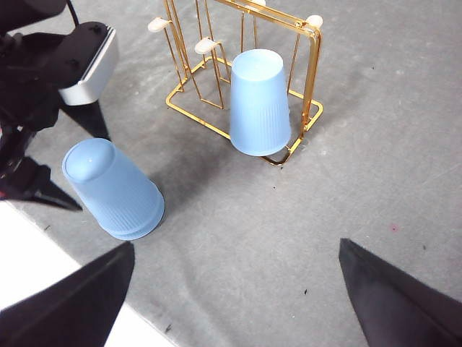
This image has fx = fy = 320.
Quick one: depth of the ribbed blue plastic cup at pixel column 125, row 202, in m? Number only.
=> 0.364
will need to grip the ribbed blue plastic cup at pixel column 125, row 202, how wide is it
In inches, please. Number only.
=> 2.9
